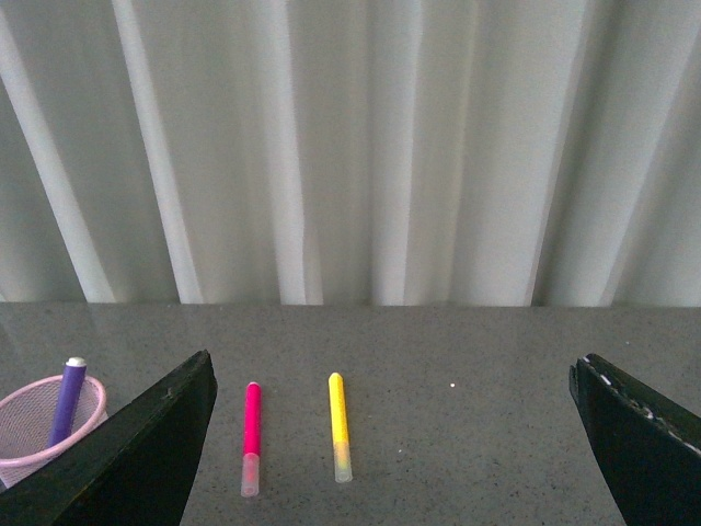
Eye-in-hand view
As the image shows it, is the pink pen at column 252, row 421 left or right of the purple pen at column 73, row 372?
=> Right.
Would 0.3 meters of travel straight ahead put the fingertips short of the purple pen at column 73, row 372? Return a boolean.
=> False
